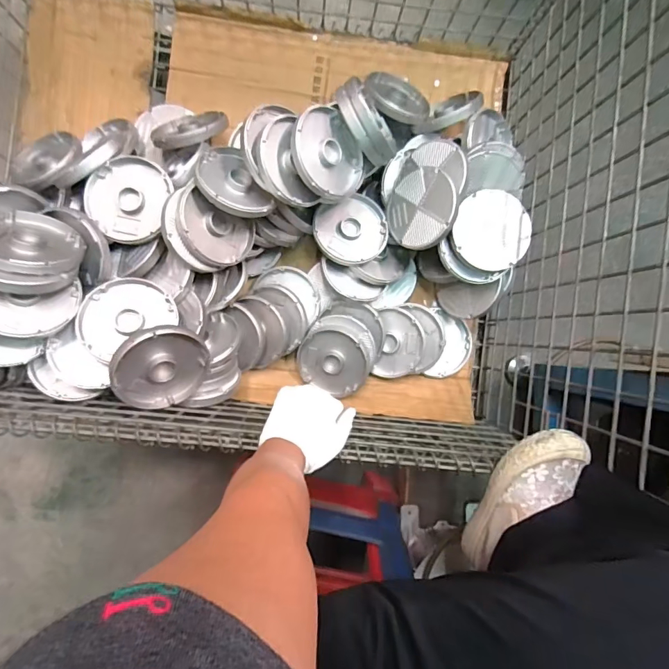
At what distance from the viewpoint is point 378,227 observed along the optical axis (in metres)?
0.817

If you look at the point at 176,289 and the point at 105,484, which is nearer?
the point at 176,289

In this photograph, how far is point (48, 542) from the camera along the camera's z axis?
0.989 meters

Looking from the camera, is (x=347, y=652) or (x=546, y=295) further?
(x=546, y=295)

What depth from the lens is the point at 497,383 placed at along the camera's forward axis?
32.74 inches

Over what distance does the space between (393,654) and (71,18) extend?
116.5 centimetres

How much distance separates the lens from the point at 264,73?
88.7 centimetres

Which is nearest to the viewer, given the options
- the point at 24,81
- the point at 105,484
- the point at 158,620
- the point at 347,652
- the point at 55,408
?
the point at 158,620

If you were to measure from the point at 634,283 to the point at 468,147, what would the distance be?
0.399 meters

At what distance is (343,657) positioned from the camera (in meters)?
0.285

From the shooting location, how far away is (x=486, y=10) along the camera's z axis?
2.655ft

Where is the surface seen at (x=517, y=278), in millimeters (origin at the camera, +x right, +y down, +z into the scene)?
(334, -102, 786)

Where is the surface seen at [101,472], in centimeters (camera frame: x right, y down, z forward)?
(-54.5, 32.4, 100.7)

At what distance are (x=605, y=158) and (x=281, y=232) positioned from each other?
0.511 metres

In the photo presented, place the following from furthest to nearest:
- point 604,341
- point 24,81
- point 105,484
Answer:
point 105,484 → point 24,81 → point 604,341

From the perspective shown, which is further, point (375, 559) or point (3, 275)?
point (375, 559)

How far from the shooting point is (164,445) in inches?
20.99

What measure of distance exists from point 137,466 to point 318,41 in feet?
3.353

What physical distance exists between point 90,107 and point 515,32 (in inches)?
33.64

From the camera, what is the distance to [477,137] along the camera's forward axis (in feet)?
2.633

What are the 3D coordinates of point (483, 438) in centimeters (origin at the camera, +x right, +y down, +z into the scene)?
(25.7, 17.9, 74.4)

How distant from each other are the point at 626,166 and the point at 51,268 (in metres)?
0.764

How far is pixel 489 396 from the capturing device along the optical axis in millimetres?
862
